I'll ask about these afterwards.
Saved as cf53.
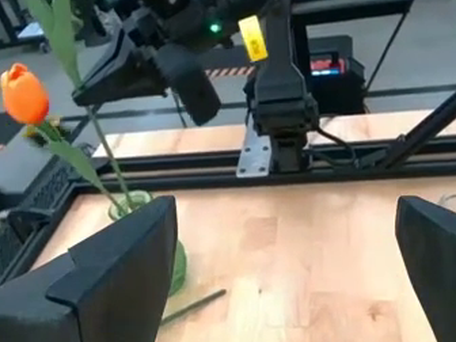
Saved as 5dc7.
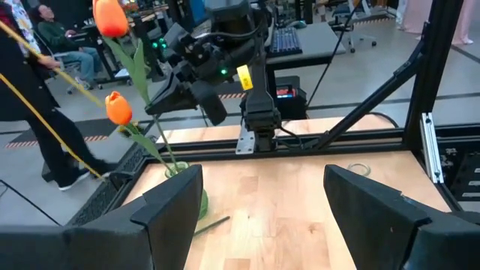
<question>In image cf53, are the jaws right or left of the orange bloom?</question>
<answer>right</answer>
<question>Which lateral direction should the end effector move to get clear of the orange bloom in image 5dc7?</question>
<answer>right</answer>
